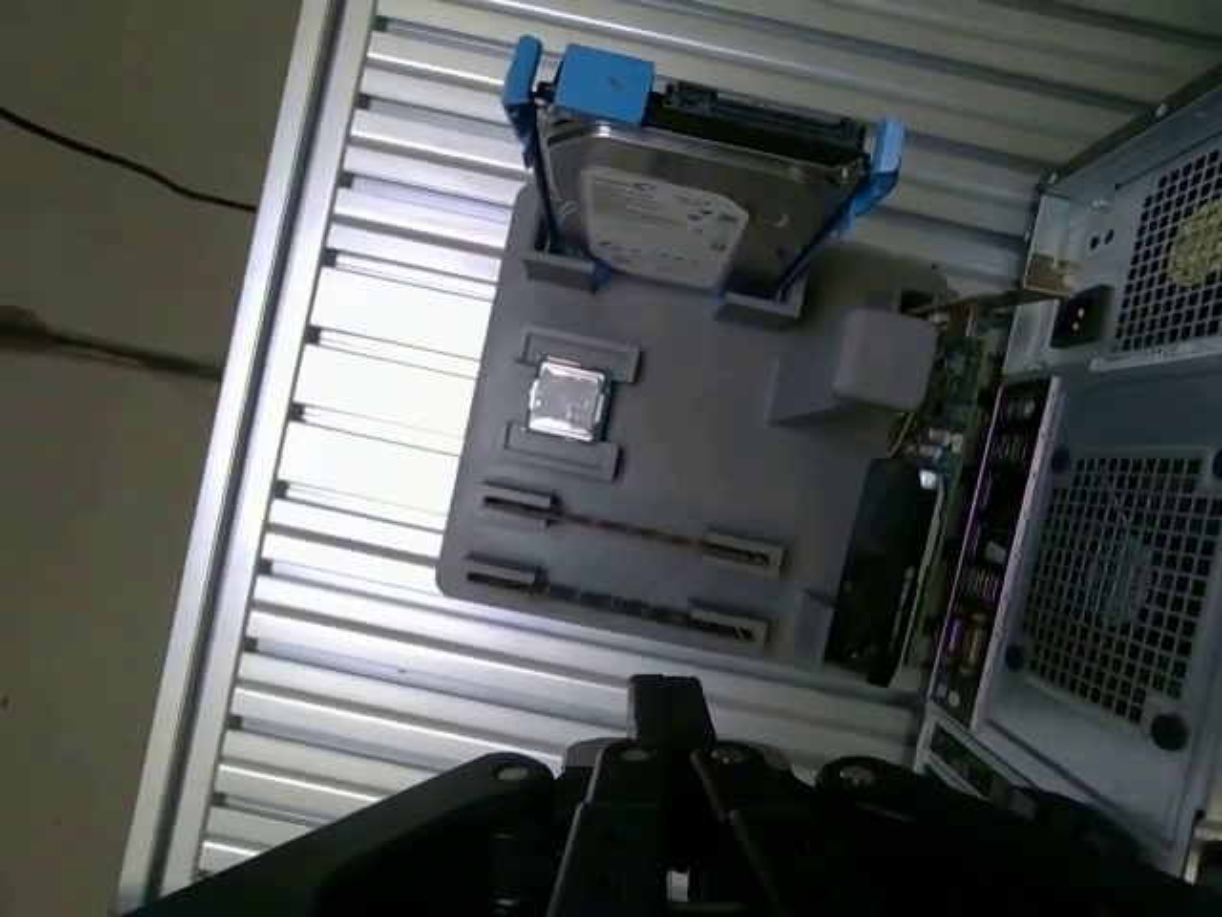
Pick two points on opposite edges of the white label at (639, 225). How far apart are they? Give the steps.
True size ≈ 5.9 cm
Edges: (585, 212), (733, 248)
Size in pixels = √((733 - 585)² + (248 - 212)²) = 152 px
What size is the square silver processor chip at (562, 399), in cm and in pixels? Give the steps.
True size ≈ 3.6 cm
Edges: (529, 393), (604, 407)
Size in pixels = √((604 - 529)² + (407 - 393)²) = 76 px
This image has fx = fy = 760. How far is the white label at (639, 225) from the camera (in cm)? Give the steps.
Distance = focal length · true size / size in pixels = 760 · 5.9 / 152 = 29.5 cm
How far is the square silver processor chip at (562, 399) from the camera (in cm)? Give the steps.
Distance = focal length · true size / size in pixels = 760 · 3.6 / 76 = 36.0 cm
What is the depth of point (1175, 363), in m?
0.253
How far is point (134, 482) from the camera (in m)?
1.165
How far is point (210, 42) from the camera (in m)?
1.164
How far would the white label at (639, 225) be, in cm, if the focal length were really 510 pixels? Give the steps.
Distance = focal length · true size / size in pixels = 510 · 5.9 / 152 = 19.8 cm
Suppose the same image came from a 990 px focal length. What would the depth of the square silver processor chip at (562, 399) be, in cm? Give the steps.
Distance = focal length · true size / size in pixels = 990 · 3.6 / 76 = 46.9 cm
